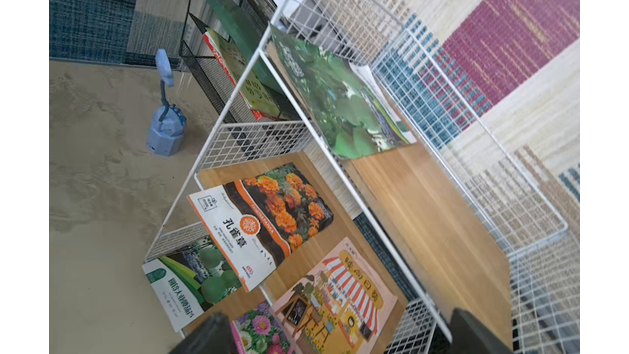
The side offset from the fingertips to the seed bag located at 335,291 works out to 8mm left.
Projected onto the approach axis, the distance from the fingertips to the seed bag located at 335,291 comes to 167mm.
